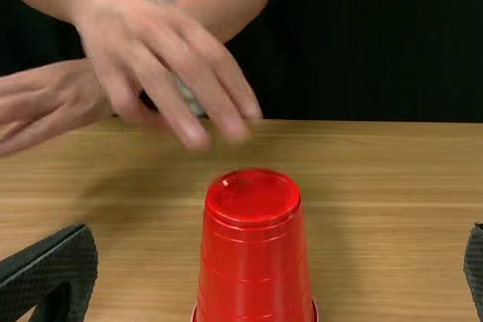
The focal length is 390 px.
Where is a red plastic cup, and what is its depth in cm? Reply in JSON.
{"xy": [255, 289], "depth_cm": 22.7}
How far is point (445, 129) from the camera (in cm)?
61.5
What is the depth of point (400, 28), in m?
0.81
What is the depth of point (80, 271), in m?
0.09
